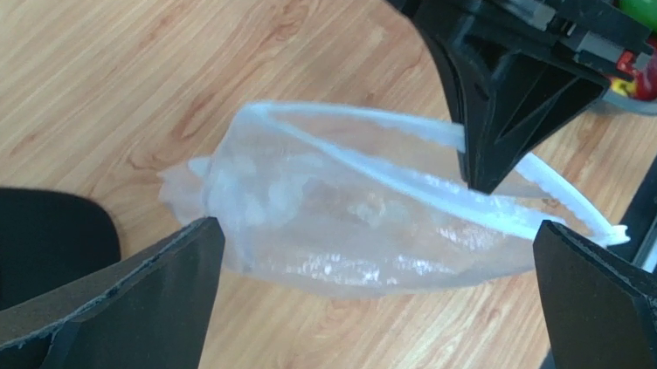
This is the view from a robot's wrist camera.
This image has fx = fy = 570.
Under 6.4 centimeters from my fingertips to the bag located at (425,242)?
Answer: No.
